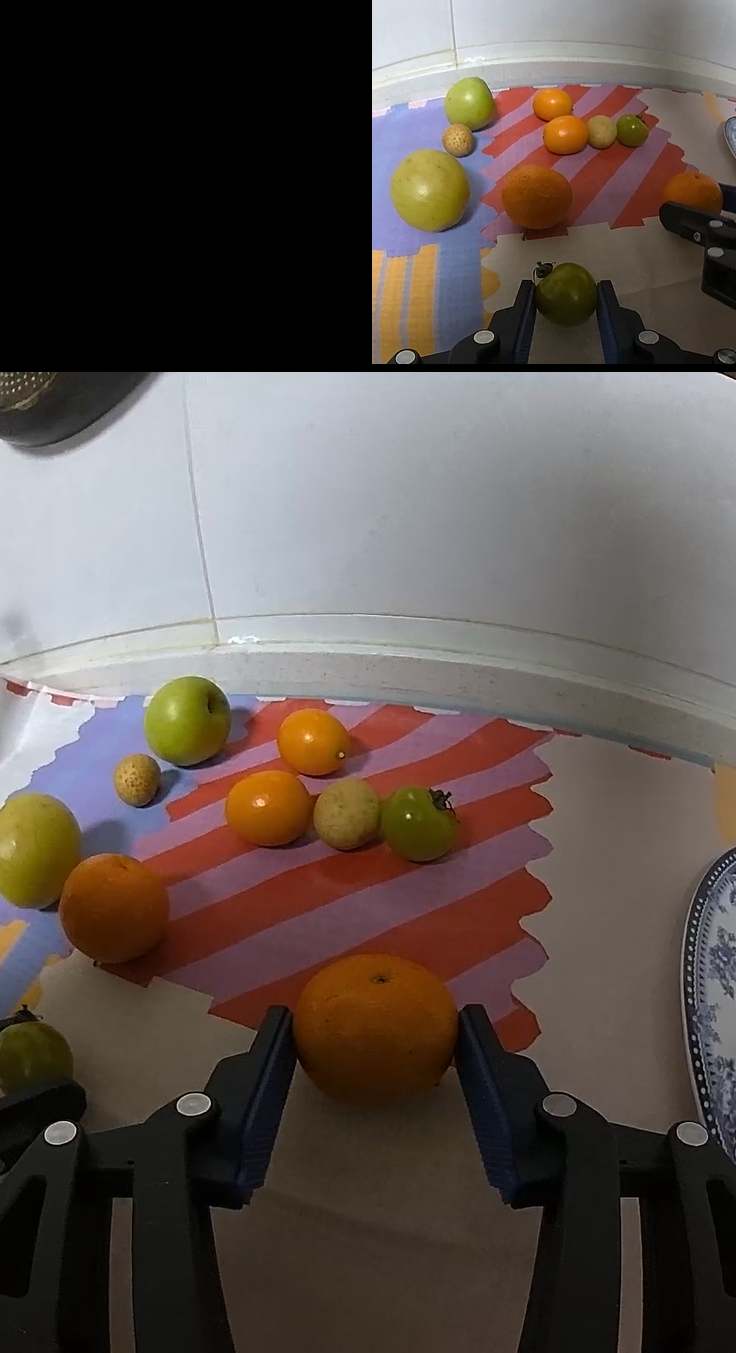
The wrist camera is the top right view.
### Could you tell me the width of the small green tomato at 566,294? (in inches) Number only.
1.1

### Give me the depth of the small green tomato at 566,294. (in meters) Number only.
0.103

